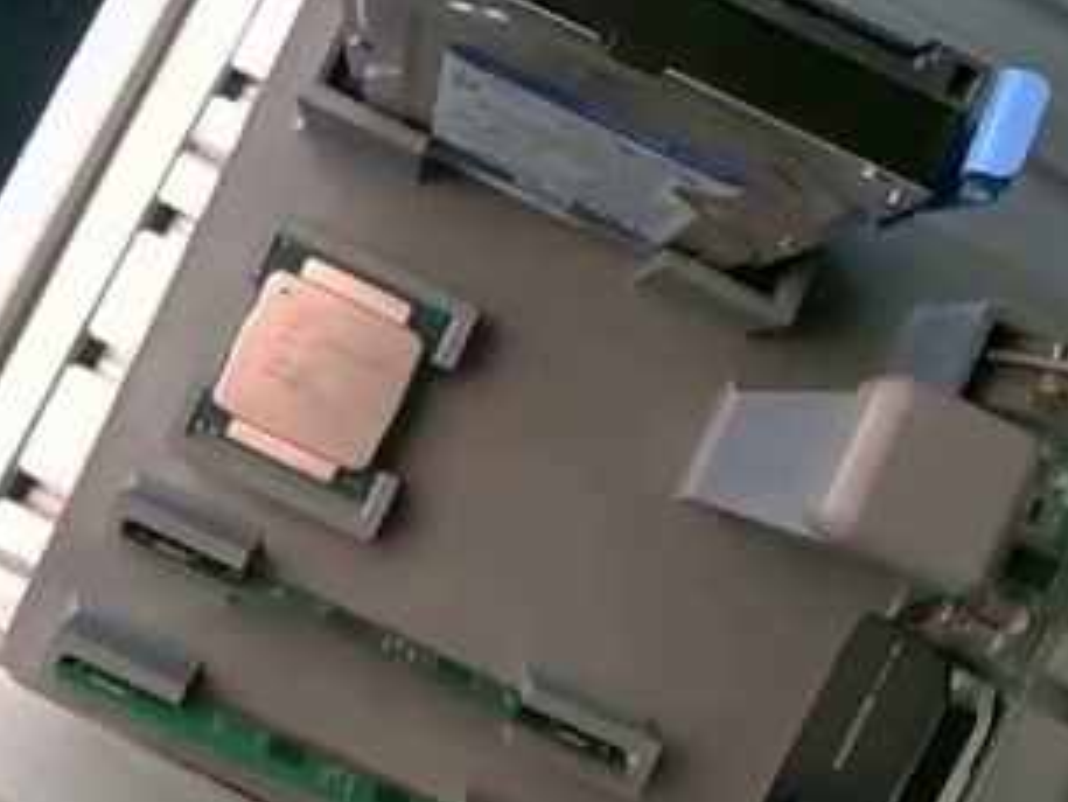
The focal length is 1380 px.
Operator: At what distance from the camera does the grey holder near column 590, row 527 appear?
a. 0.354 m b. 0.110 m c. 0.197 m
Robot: a
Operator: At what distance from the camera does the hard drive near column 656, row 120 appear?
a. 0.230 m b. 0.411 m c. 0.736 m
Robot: a
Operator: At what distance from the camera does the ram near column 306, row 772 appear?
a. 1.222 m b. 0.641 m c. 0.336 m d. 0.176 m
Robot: c
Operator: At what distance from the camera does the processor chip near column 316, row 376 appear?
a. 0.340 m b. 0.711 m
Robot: a
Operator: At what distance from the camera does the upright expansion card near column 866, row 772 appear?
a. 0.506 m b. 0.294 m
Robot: b
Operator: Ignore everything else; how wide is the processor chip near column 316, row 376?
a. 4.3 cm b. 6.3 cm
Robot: a
